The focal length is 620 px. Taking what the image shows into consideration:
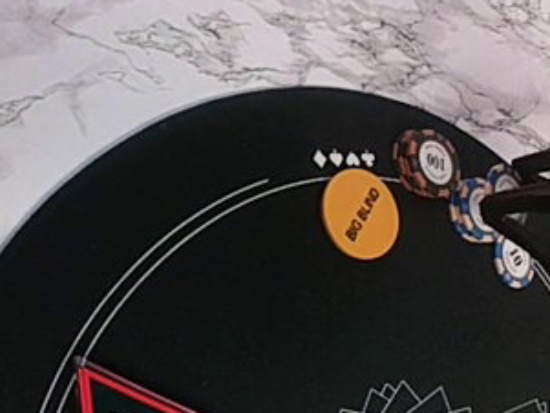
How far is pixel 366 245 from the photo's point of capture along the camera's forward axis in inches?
12.63

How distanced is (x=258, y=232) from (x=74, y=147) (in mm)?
95

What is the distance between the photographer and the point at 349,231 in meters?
0.318

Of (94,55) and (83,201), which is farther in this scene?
(94,55)

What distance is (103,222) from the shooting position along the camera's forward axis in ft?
0.843

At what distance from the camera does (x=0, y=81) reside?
0.826 ft

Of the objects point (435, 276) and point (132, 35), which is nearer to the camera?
point (132, 35)

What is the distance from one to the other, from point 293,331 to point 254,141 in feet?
0.311

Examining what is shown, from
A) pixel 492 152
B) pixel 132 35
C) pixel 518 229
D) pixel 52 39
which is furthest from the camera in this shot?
pixel 492 152

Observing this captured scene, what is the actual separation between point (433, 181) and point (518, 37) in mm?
201

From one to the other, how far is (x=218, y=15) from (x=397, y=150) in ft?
0.410

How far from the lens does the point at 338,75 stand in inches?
13.74

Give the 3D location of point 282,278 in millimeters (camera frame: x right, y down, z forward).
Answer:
(3, 34, 292)

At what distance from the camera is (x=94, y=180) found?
26.0cm

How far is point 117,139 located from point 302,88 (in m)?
0.109

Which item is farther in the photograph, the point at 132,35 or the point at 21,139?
the point at 132,35

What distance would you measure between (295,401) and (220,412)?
0.126 ft

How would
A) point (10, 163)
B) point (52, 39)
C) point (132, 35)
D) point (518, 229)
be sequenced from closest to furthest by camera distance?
point (10, 163)
point (52, 39)
point (132, 35)
point (518, 229)

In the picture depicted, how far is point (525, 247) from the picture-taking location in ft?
1.038

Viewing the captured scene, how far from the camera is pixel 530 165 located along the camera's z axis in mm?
337

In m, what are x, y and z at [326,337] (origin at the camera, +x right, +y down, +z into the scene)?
(0.025, 0.063, 0.295)

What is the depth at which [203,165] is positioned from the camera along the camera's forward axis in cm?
28.8

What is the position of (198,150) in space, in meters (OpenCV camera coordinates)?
(-0.036, -0.026, 0.289)
